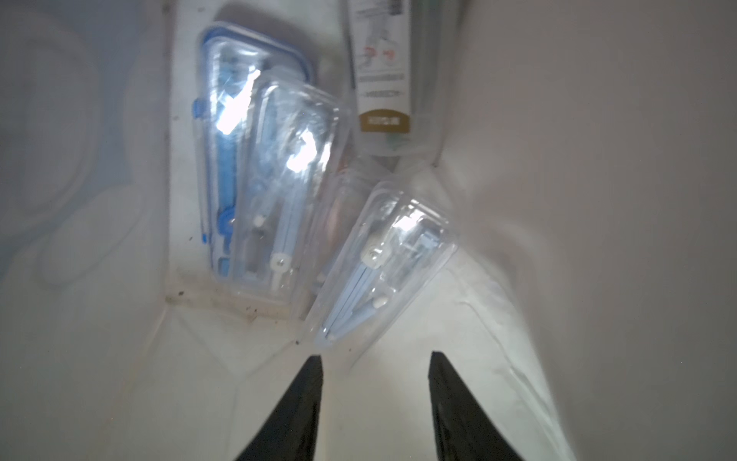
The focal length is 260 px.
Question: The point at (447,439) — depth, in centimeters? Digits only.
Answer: 8.2

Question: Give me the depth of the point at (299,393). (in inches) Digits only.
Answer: 3.0

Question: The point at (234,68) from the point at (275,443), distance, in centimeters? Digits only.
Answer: 13.0

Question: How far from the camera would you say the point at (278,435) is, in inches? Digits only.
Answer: 2.5

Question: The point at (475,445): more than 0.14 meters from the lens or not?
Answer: Nope

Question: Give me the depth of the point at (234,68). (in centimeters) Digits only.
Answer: 11.4

